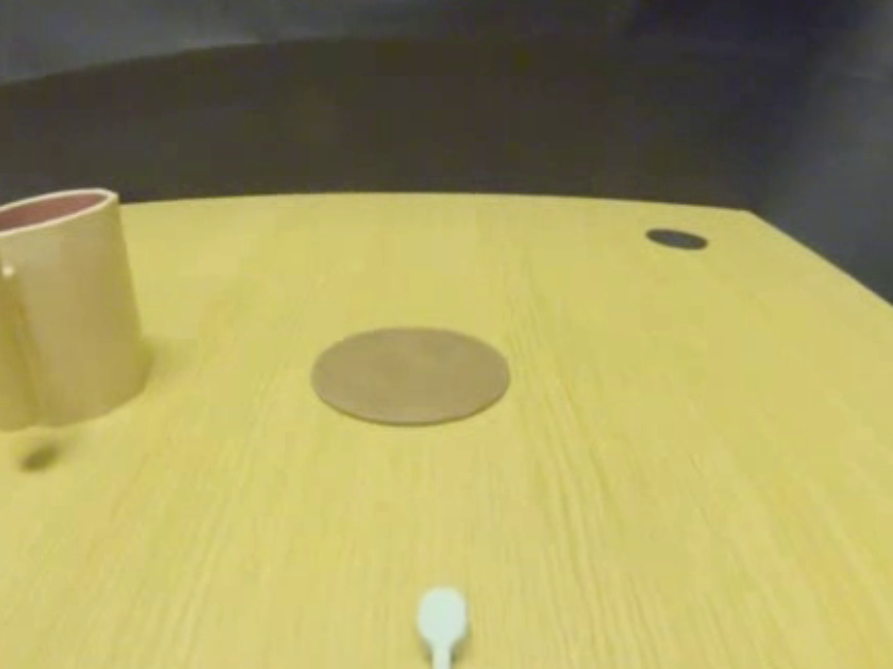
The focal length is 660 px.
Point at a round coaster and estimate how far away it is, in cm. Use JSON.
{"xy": [404, 376], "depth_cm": 27.9}
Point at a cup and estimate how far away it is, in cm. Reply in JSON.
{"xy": [38, 252], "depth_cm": 20.5}
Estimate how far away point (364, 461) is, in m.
0.227
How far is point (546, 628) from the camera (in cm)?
15.9
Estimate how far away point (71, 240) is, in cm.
21.3
